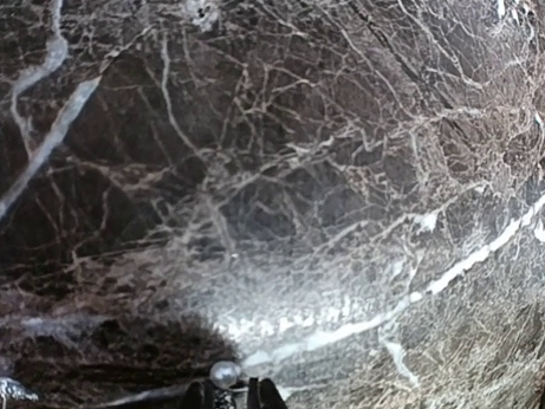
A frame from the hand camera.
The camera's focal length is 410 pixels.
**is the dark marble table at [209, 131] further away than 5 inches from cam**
No.

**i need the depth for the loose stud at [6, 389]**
2.8 inches.

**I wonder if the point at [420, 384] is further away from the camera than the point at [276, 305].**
Yes.

